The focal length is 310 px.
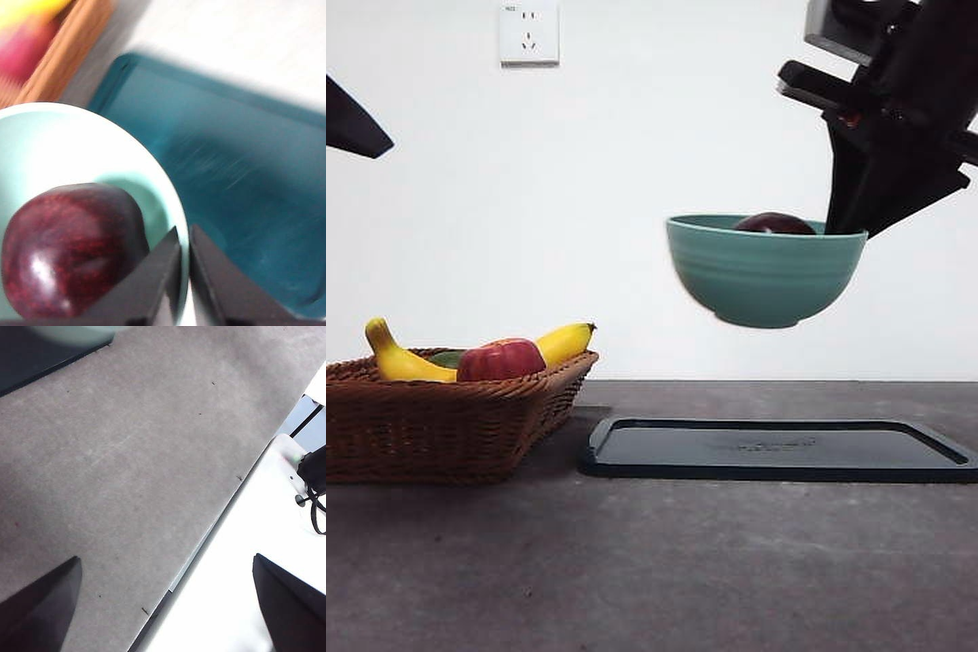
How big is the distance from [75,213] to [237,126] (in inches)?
7.40

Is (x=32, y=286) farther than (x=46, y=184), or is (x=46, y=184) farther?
(x=46, y=184)

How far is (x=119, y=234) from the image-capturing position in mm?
128

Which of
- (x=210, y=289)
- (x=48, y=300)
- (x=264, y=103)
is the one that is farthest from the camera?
(x=264, y=103)

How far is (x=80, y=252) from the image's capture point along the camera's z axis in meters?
0.12

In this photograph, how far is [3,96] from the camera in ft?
1.10

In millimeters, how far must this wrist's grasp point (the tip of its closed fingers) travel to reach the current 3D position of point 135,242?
25

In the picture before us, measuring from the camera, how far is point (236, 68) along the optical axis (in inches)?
11.43

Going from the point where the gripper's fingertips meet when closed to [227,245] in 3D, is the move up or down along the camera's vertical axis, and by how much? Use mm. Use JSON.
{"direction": "down", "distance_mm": 38}

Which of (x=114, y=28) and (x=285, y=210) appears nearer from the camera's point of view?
(x=285, y=210)

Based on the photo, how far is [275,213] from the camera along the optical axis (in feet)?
0.81

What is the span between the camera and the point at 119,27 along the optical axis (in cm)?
33.6

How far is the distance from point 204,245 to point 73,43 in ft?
0.81

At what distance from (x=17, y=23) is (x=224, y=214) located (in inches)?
9.53

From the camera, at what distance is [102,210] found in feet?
0.42

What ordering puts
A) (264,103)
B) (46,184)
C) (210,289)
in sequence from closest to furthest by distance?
(210,289) < (46,184) < (264,103)

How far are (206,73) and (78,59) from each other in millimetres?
133

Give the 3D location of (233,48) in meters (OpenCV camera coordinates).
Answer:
(0.070, -0.112, 0.297)

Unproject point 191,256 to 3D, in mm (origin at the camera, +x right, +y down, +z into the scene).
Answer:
(10, 32, 104)

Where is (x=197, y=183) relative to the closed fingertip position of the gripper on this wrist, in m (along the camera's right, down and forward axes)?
(0.021, -0.012, 0.146)

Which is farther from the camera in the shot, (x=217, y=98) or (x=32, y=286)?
(x=217, y=98)

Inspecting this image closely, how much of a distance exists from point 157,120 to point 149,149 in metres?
0.03

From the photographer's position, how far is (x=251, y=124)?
0.27 meters

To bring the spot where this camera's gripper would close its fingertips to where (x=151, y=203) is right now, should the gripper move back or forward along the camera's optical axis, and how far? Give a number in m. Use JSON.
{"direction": "forward", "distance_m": 0.031}

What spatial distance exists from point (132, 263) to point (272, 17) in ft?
0.91

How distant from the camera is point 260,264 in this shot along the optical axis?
9.37 inches

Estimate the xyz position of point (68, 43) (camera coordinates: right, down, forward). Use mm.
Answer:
(-81, -103, 271)
